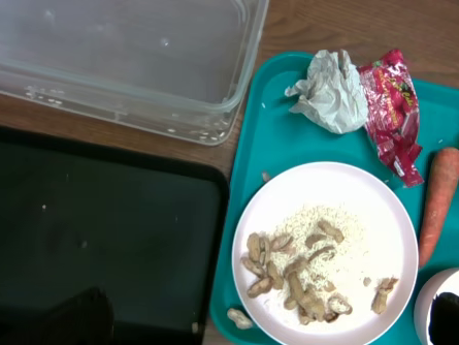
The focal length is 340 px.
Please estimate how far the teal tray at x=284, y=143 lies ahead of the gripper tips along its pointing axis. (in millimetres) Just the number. 269
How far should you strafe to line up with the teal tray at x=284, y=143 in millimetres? right 12
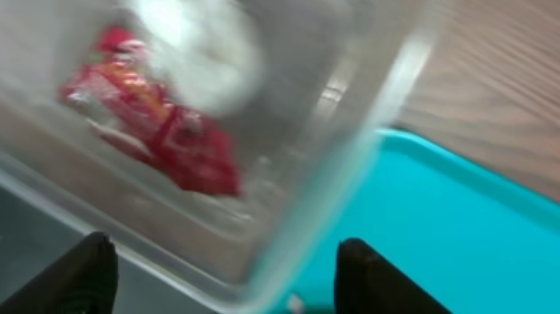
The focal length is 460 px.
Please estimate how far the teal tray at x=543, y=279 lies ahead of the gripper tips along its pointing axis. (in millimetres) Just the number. 138
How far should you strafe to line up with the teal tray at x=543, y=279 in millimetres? right 200
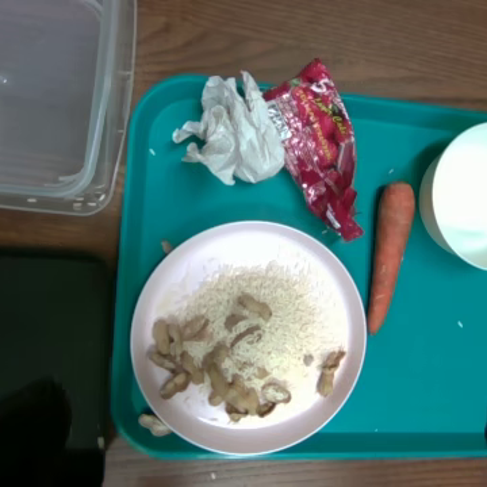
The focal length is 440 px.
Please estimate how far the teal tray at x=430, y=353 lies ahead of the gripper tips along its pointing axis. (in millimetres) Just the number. 240
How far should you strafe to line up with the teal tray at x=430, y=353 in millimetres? right 135
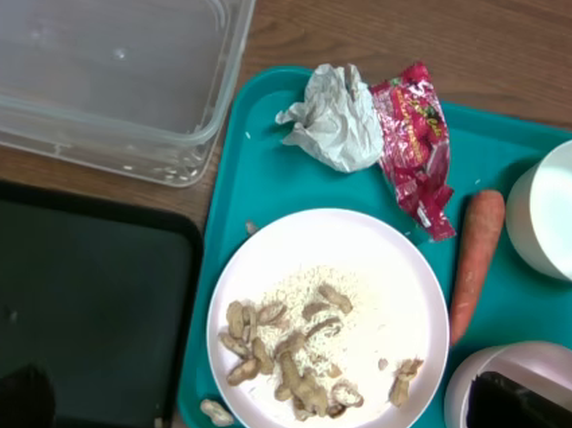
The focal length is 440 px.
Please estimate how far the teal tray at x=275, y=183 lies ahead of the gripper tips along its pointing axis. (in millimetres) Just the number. 268
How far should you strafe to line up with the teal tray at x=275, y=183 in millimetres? right 10
